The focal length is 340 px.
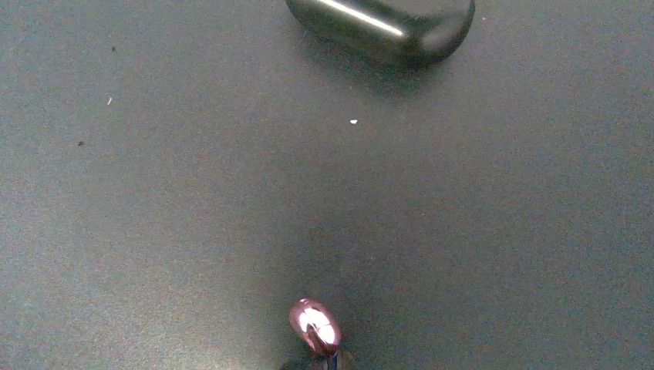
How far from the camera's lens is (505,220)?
0.366ft

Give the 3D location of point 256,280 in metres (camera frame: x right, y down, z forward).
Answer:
(-0.023, 0.032, 0.114)

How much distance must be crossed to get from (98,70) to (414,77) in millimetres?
122

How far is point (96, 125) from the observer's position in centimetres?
12.6

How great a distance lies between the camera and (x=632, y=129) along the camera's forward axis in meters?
0.113

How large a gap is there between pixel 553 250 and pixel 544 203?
0.052 ft

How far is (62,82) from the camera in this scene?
130 mm

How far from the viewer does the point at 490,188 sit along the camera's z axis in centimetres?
11.3

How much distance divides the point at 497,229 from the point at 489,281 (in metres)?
0.017

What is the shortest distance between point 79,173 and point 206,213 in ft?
0.171

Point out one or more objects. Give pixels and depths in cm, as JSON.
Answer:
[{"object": "glossy pinkish earbud", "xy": [315, 325], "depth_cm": 10.9}]

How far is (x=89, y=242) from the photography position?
0.395 feet

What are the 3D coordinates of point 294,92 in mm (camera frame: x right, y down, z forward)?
(-11, -34, 123)

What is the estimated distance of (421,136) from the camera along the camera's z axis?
0.117 m

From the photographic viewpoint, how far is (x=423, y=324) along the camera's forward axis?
10.9 centimetres
